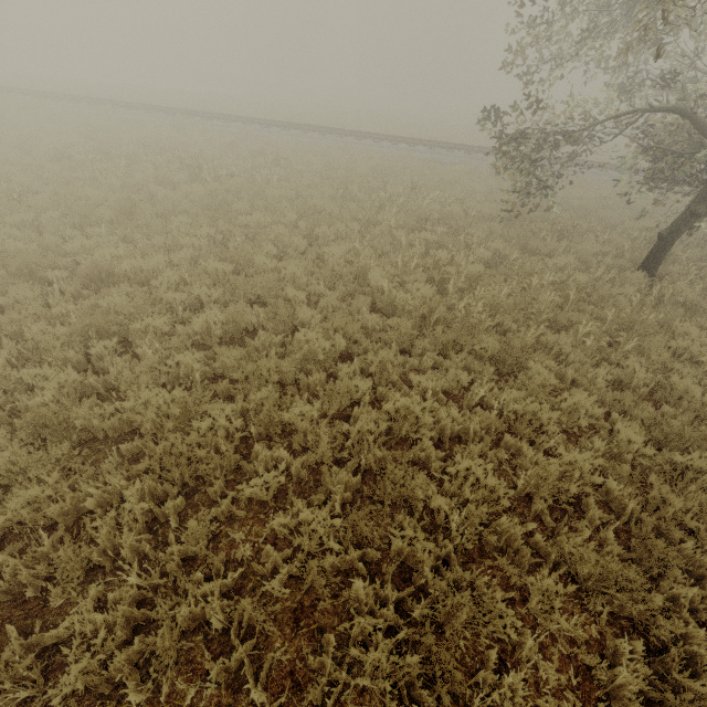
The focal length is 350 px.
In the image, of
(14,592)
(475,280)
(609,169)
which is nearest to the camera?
(14,592)

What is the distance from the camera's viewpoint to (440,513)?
4215 mm

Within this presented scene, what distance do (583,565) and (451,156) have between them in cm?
2147

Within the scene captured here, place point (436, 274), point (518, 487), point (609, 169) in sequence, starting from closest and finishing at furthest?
point (518, 487) < point (436, 274) < point (609, 169)

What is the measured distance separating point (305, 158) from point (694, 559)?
1746 centimetres

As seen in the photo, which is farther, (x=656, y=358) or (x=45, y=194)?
(x=45, y=194)

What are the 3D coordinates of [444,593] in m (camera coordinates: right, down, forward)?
(0.86, 2.28, 3.35)

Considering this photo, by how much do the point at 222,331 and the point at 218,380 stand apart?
1.03m

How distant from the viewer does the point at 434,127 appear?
30.5 metres

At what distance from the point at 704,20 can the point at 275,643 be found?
15.5 metres

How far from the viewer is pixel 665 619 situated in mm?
3248

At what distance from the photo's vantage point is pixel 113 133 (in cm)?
1742

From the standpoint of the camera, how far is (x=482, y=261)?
944 cm

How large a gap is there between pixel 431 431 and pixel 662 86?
11.8m

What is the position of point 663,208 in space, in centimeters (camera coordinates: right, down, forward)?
(1290, -605, 1471)

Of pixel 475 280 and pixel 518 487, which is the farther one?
pixel 475 280

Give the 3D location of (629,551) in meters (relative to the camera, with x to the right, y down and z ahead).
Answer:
(3.16, 2.28, 4.06)

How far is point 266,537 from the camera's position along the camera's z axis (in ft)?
12.5

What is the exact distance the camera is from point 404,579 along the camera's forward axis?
363 centimetres

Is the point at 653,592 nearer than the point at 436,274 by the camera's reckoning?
Yes

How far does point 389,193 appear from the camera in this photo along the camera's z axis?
44.3 feet
